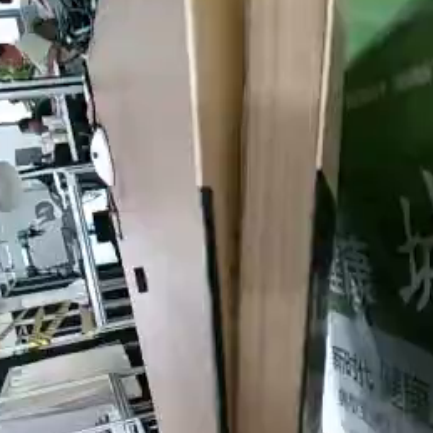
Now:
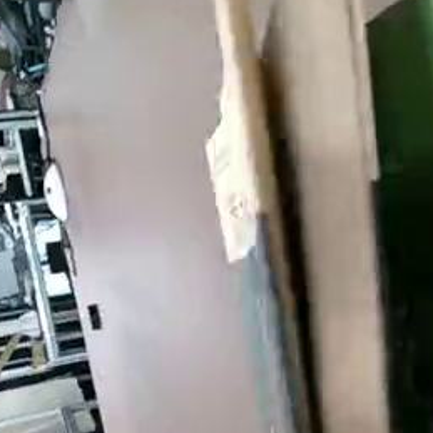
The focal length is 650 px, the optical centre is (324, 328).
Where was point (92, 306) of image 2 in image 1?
[139, 269]
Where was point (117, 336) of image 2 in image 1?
[163, 299]
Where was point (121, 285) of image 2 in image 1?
[166, 245]
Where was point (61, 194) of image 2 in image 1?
[106, 157]
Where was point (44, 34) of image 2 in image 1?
out of view
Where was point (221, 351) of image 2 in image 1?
hidden
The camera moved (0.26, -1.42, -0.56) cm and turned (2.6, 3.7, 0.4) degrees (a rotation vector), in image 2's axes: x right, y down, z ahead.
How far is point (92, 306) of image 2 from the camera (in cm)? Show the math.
In image 1: (139, 269)
Lens distortion: small
Corrected for the turn = (139, 269) rotated by (-2.6, -3.7, -0.4) degrees = (93, 299)
Parallax in y = 299 - 306 = -7 px, too small to triangulate
Depth by eye ~ 136.7 cm
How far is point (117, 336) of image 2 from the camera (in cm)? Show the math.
In image 1: (163, 299)
Lens distortion: small
Corrected for the turn = (163, 299) rotated by (-2.6, -3.7, -0.4) degrees = (118, 330)
Parallax in y = 330 - 336 = -6 px, too small to triangulate
Depth by eye ~ 115.9 cm
